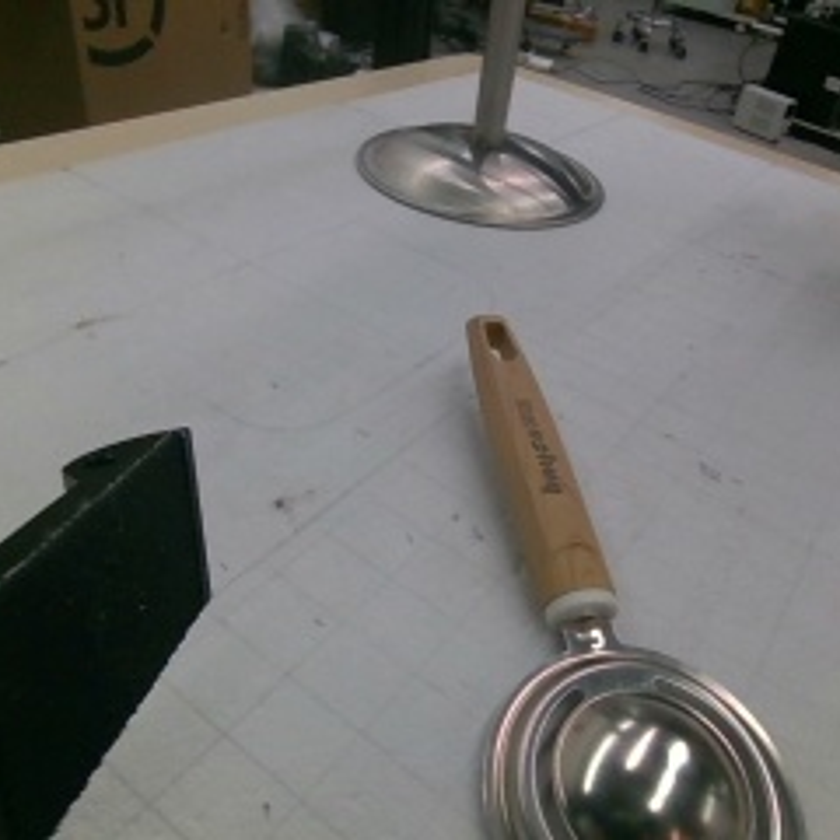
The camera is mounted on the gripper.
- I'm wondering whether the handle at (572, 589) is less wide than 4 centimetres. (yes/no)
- Yes
